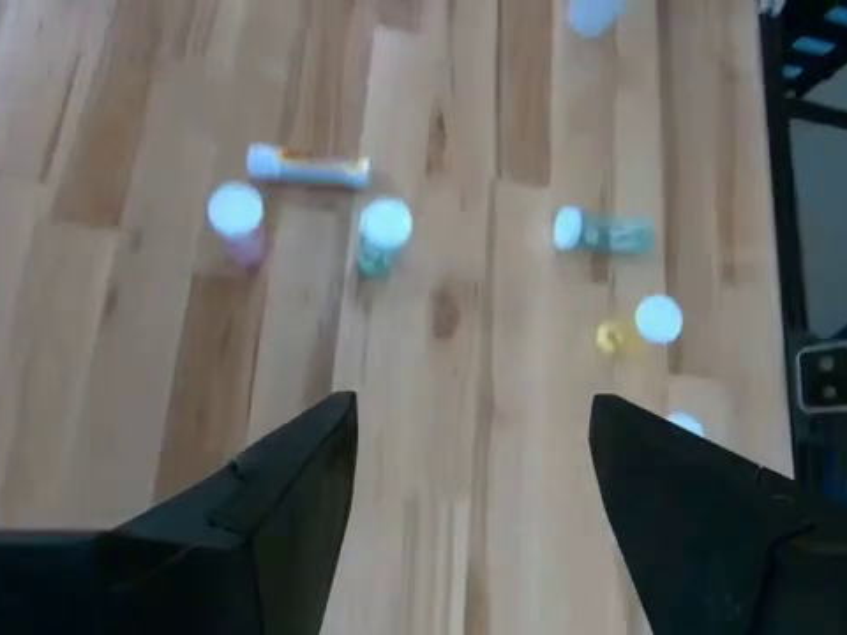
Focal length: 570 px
fingertip-to-bottles near 382,230 lateral offset (centimeters; use signs: + is right): -3.7
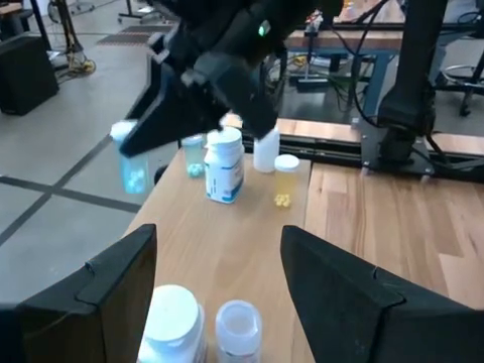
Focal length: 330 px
fingertip-to-white bottle near 172,320 lateral offset (centimeters; positive means right): -2.4
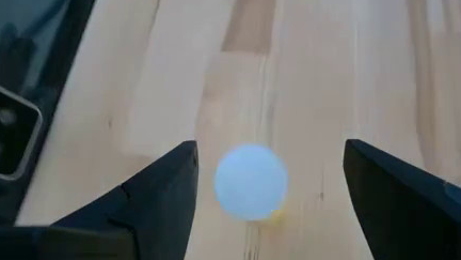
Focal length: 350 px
fingertip-to-white cap near 251,182 lateral offset (centimeters; use signs: + is right): -0.8
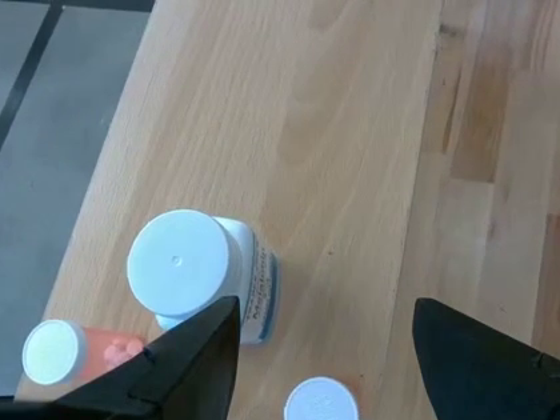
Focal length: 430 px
fingertip-to-blue-edged label near 262,291 lateral offset (centimeters; positive means right): -2.5
